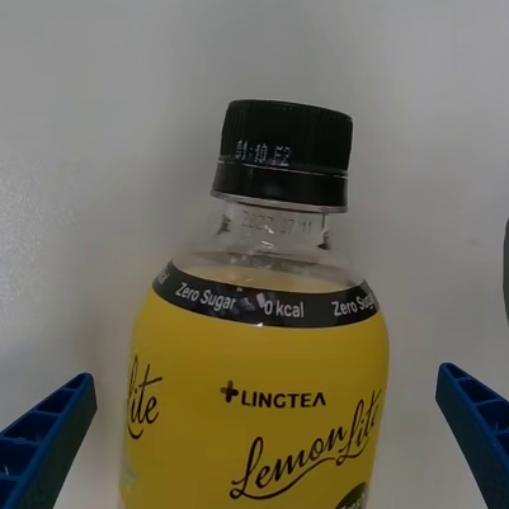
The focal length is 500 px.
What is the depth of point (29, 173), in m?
0.131
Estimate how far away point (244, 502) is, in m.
0.097
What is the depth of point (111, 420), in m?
0.149
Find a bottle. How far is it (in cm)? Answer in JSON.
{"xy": [263, 428], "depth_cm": 9.5}
